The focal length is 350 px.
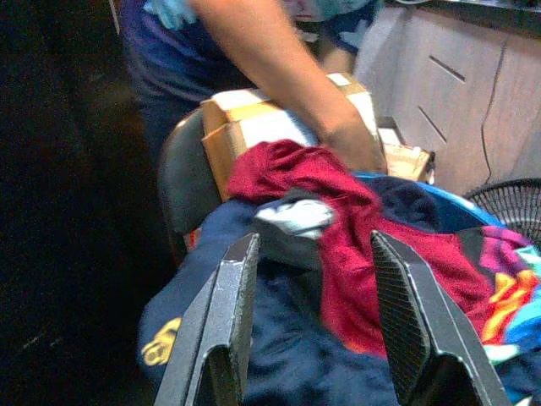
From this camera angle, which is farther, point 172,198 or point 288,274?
point 172,198

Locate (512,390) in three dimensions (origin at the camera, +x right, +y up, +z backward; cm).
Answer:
(14.7, -11.5, -21.2)

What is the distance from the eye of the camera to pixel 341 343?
23.9cm

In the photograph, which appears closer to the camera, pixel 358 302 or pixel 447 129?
pixel 358 302

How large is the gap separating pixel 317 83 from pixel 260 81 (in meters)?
0.071

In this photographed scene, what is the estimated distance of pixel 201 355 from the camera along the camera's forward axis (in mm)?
65

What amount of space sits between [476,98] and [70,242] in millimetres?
1168

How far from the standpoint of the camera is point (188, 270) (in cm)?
30.2

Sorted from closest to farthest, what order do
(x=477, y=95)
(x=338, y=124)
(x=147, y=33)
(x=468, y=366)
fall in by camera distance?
(x=468, y=366) → (x=338, y=124) → (x=147, y=33) → (x=477, y=95)

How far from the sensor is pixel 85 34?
29.3 cm

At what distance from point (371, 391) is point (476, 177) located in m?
1.025

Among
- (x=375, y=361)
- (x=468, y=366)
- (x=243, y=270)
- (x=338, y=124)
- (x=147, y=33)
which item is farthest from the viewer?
(x=147, y=33)

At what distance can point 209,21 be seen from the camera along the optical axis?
1.391 ft

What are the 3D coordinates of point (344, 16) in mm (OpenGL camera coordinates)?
(136, 354, -655)

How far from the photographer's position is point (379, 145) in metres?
0.483

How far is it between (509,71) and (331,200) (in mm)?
900

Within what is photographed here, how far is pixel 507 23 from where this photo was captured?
92.6cm

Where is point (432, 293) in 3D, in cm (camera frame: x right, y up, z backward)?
(3.6, -2.0, -7.8)

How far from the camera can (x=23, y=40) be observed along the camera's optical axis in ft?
0.750

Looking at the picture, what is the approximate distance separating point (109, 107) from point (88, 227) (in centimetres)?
11.9

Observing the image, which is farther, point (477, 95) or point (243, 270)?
point (477, 95)

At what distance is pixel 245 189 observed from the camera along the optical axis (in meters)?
0.354

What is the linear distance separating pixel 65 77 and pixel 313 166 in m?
0.225
